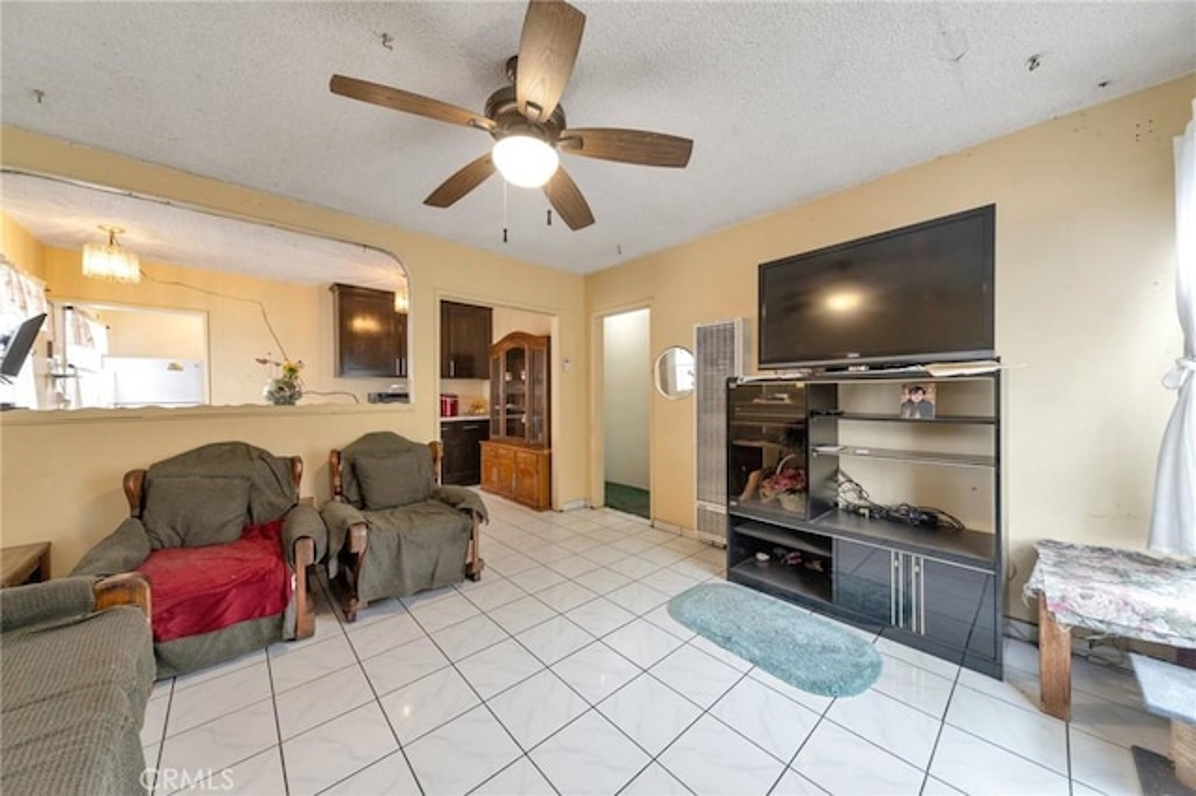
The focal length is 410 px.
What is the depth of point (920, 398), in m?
2.24
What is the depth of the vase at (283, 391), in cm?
290.8
